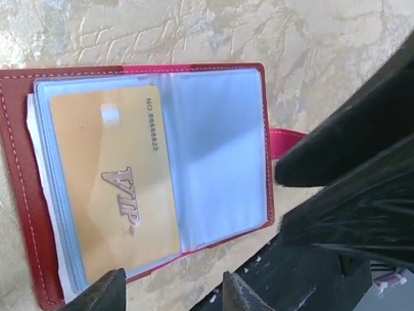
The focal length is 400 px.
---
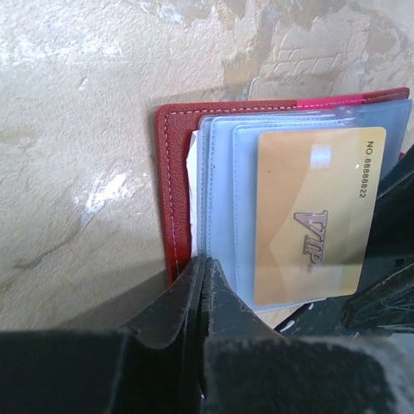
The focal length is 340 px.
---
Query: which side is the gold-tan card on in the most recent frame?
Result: right
